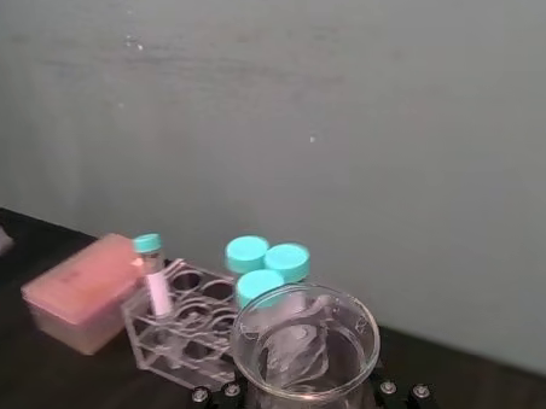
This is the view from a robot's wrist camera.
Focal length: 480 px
### How far does the spot at pixel <257, 325> lie from the point of view of this shot? Answer in cm.
Roughly 15.0 centimeters

### Depth estimate for the spot at pixel <33, 107>, please. Answer in cm.
Roughly 105.3 centimeters

### Compared with the spot at pixel <440, 316>, is the spot at pixel <51, 319> closer to the camera?
Yes

### Depth estimate for the spot at pixel <300, 59>, please. Answer in cm.
Roughly 66.8 centimeters

